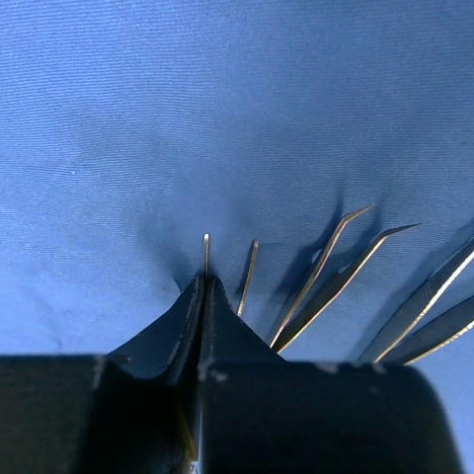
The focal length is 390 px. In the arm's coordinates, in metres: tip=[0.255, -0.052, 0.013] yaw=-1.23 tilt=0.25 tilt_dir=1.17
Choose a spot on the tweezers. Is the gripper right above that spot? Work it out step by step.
Tweezers: at (468, 313)
Going straight down, the gripper lands at: (209, 286)
Error right in the picture ≈ 0.089 m
Error up in the picture ≈ 0.010 m, after correcting for the viewing angle (in raw pixels, the point is below the landing spot)
Picture right, in the arm's axes = (cos(yaw), sin(yaw)) = (cos(-1.23), sin(-1.23)) = (0.334, -0.942)
Picture up, in the arm's axes = (-sin(yaw), cos(yaw)) = (0.942, 0.334)
Move = error right · picture right + error up · picture up = 0.089 · (0.334, -0.942) + 0.010 · (0.942, 0.334) = (0.039, -0.080) m
Goal = tip + move = (0.255, -0.052) + (0.039, -0.080) = (0.294, -0.132) m
Distance to move = √(0.039² + (-0.080)²) = 0.089 m
Lined up (within 0.02 m)? 0.089 ≥ 0.02, so no
